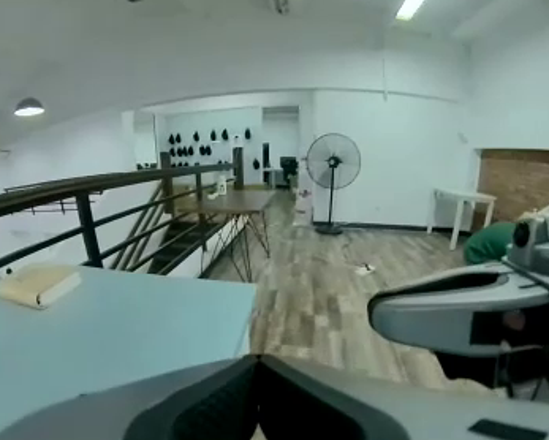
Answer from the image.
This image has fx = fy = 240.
### Is the spot at pixel (279, 67) at a shallower depth than the spot at pixel (220, 238)?
No

### Compare the spot at pixel (321, 212) with the spot at pixel (215, 295): which one is closer to the camera? Tell me briefly.
That's the spot at pixel (215, 295).

### What's the depth to the spot at pixel (121, 62)? In centimeters, please. Tell me briefly.
Close to 335 centimetres.

### Please compare the spot at pixel (377, 258) and the spot at pixel (59, 83) and say which is nearer to the camera. Tell me briefly.
The nearer one is the spot at pixel (377, 258).

### How much distance lies between the spot at pixel (121, 62) and the spot at pixel (279, 67), point to point? In centimeters, please. Tell me briefly.
Best guess: 282 centimetres.

### Quick check: how far is the spot at pixel (321, 212) from the spot at pixel (59, 83)? In centimeters, please. Tell me briefly.
The distance is about 583 centimetres.

